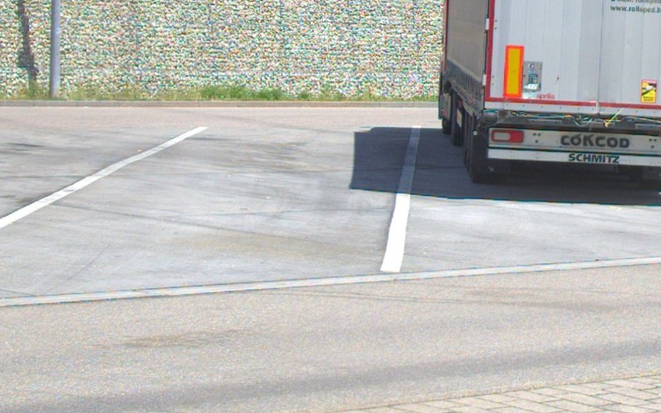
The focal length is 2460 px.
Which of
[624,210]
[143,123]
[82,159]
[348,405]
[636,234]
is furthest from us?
[143,123]

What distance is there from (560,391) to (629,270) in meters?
9.10

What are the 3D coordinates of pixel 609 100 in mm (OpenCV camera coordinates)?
(3015, -1148, 26508)

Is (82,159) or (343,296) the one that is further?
(82,159)

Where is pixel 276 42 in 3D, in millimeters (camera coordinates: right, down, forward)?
(-1165, -3480, 52616)

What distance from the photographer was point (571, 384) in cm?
1185

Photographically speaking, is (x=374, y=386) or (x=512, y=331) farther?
(x=512, y=331)

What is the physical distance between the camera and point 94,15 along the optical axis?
162 feet

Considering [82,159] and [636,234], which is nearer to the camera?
[636,234]

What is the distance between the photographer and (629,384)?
35.3ft

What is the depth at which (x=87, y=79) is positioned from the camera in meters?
49.1

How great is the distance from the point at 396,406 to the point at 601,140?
52.7 ft

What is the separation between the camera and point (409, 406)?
10.7m

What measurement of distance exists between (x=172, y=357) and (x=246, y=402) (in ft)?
6.98

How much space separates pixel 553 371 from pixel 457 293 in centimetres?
478

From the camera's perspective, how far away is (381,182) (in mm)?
28626

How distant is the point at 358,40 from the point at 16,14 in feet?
29.7

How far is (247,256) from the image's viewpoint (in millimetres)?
19749

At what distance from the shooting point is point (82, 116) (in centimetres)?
4172

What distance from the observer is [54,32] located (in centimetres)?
4880

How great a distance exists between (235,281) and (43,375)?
6.00 metres

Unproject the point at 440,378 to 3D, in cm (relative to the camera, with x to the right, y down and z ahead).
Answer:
(54, 83, 1201)

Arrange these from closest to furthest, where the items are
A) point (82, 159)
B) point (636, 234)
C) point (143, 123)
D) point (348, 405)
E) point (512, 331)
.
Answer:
point (348, 405) → point (512, 331) → point (636, 234) → point (82, 159) → point (143, 123)
